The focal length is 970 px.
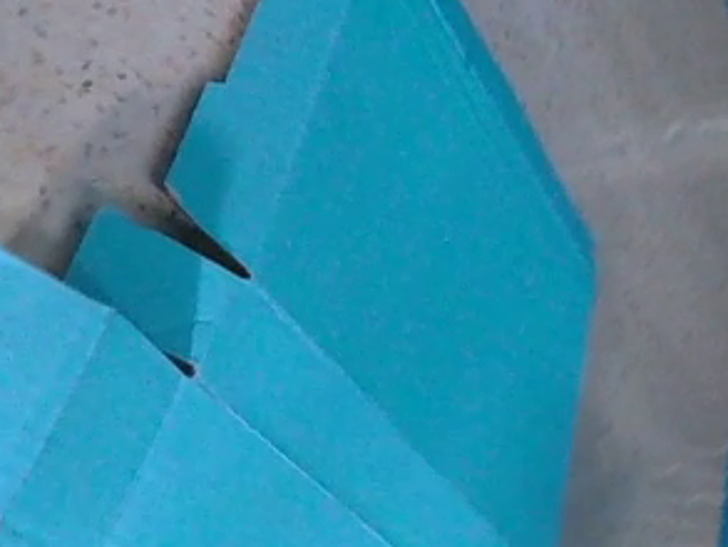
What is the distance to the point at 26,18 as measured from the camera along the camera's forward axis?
0.20 meters

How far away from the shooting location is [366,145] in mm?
268

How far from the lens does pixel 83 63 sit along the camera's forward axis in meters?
0.21

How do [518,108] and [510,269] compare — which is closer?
[510,269]

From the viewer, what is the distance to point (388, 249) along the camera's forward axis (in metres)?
0.27

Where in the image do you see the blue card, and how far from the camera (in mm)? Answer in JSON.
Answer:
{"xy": [326, 501], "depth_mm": 238}

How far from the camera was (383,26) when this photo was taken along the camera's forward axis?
28.2 centimetres

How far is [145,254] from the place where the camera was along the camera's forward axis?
0.20 m

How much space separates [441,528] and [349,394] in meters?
0.06

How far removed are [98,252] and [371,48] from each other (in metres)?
0.11

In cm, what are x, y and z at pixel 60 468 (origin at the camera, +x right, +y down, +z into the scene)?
(-5.5, 3.6, 17.0)

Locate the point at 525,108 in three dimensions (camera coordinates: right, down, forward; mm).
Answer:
(62, -64, 394)

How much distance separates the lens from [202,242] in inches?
9.05

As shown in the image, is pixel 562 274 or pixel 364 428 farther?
pixel 562 274

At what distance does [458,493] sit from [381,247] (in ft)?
0.27

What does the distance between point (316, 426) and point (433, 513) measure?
0.06 meters

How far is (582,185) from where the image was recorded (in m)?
0.44
